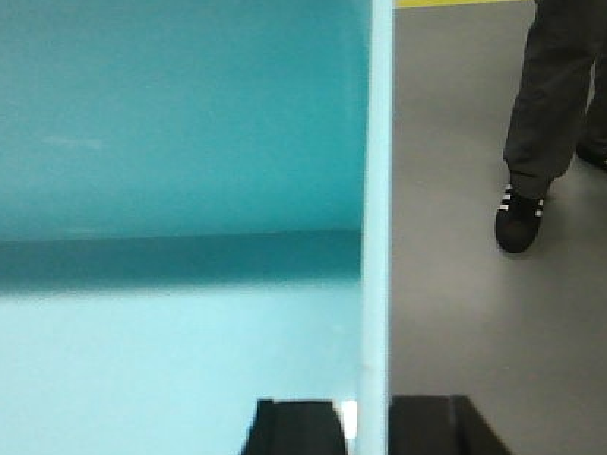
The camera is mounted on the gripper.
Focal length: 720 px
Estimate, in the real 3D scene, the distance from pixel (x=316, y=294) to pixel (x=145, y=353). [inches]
2.3
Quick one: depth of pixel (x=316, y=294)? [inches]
9.8
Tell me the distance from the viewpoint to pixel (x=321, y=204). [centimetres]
24.9
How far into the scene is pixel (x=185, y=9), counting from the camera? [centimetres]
19.1
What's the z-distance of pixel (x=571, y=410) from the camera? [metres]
1.266
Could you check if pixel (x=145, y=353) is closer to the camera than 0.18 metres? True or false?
False
